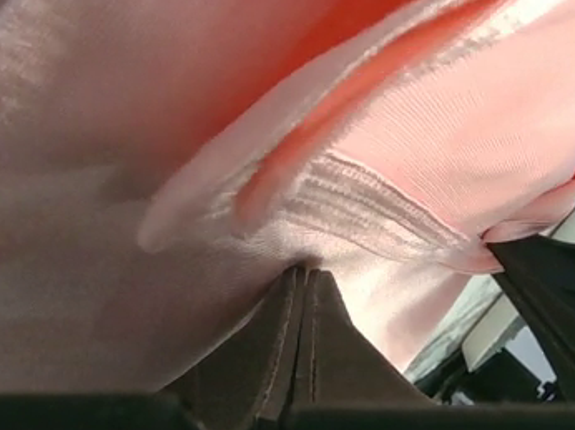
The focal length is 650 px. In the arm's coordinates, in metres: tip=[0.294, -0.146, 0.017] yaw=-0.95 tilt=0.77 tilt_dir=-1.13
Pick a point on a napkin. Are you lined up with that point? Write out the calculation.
Napkin: at (298, 43)
Going straight down, the gripper lands at: (307, 282)
Error right in the image ≈ 0.002 m
Error up in the image ≈ 0.073 m
Image right, in the arm's axes = (cos(yaw), sin(yaw)) = (cos(-0.95), sin(-0.95)) = (0.582, -0.813)
Image up, in the arm's axes = (-sin(yaw), cos(yaw)) = (0.813, 0.582)
Move = error right × image right + error up × image up = 0.002 × (0.582, -0.813) + 0.073 × (0.813, 0.582) = (0.061, 0.041) m
Target = tip + move = (0.294, -0.146) + (0.061, 0.041) = (0.355, -0.105) m
Distance to move = √(0.061² + 0.041²) = 0.073 m
Lined up (within 0.02 m)? 0.073 ≥ 0.02, so no
